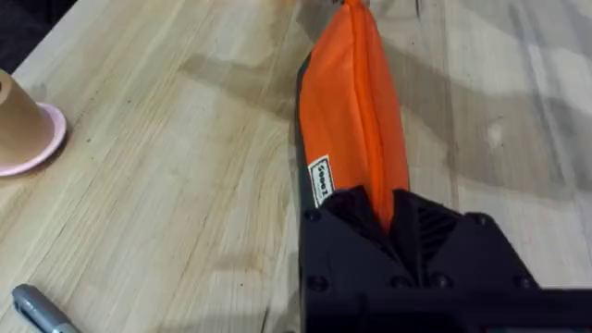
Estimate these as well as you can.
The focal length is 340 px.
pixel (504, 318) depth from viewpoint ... 0.085m
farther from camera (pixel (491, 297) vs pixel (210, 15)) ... pixel (210, 15)
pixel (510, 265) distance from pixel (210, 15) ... 0.409m
